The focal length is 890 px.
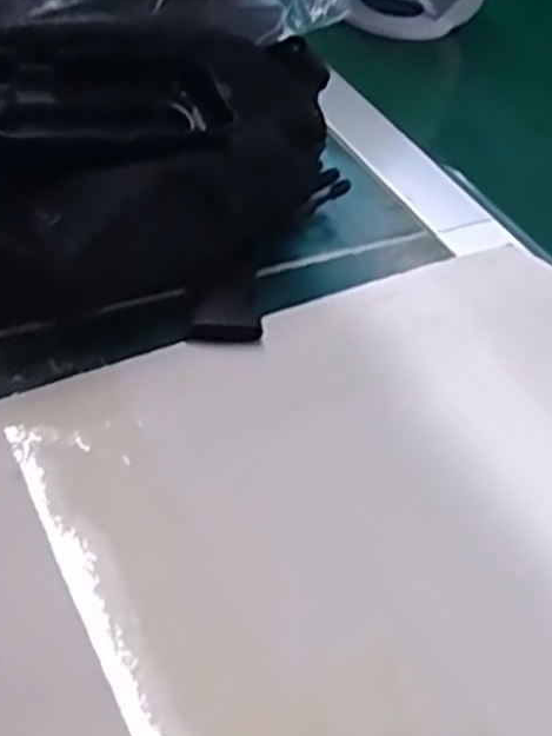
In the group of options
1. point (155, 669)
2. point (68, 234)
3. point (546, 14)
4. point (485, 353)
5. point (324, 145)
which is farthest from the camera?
point (546, 14)

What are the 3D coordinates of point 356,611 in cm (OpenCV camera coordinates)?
(2.6, 8.0, 30.0)

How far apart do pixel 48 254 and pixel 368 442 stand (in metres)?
0.144

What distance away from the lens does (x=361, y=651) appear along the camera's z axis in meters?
0.289

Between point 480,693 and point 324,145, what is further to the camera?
point 324,145

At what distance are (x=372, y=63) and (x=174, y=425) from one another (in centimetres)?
36.0

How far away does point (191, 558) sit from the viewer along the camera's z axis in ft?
0.969

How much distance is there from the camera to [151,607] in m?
0.281

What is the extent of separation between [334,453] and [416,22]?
374 millimetres

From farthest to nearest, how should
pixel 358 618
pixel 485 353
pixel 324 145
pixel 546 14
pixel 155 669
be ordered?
pixel 546 14 → pixel 324 145 → pixel 485 353 → pixel 358 618 → pixel 155 669

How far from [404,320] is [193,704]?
0.187 meters

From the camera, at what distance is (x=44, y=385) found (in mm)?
334

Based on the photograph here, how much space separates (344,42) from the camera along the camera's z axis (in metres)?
0.567

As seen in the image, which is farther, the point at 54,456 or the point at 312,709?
the point at 54,456

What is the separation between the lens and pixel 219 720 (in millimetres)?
262

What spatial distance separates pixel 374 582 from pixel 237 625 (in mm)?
52

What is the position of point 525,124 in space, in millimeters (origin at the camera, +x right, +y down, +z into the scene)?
(188, -183, 663)

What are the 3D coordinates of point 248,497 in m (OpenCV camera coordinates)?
(-0.010, 0.046, 0.321)

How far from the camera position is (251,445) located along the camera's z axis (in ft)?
1.094

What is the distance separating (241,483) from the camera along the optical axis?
12.73 inches

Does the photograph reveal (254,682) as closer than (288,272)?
Yes

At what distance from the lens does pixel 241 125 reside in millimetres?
386

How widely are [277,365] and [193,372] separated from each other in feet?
0.113
